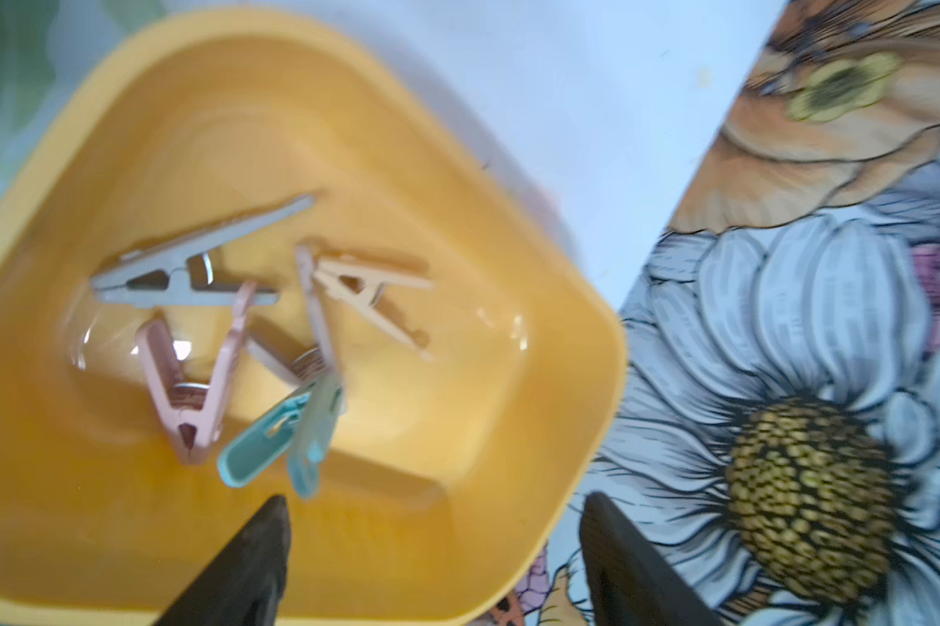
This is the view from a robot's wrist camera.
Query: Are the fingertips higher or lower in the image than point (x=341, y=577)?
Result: Higher.
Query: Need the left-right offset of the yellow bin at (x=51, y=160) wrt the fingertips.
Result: Left by 8.0 cm.
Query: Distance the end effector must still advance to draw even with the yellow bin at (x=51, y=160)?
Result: 2.2 cm.
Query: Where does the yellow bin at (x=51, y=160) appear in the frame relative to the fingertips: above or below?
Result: Above.
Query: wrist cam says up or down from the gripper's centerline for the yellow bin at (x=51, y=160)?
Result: Up.
